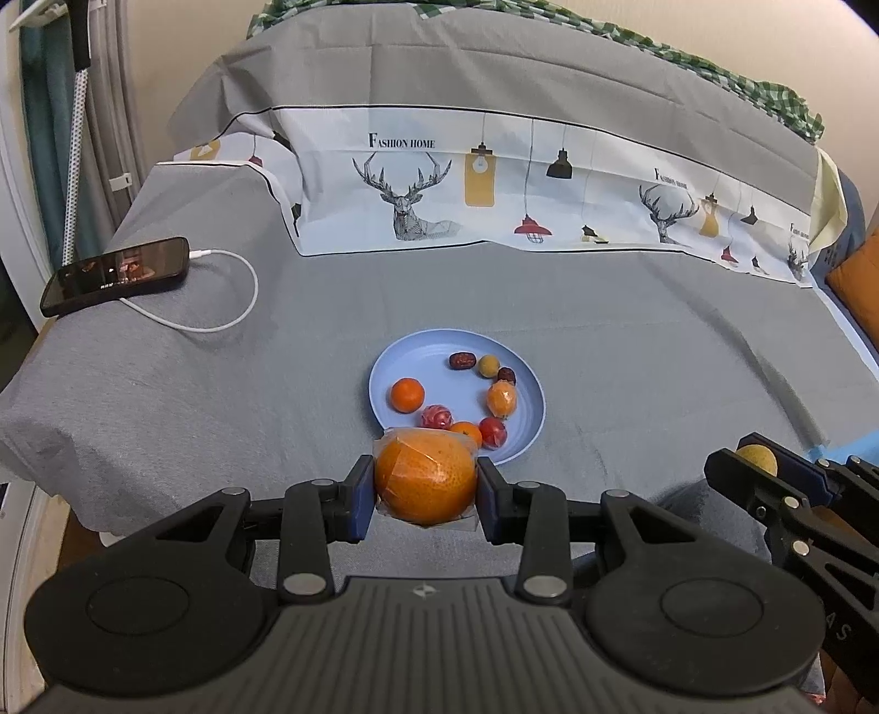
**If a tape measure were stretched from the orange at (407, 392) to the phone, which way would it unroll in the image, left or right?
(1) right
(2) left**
(2)

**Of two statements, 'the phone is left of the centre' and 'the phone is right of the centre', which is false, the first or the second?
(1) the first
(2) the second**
(2)

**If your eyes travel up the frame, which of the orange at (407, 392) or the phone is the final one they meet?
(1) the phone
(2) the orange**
(1)

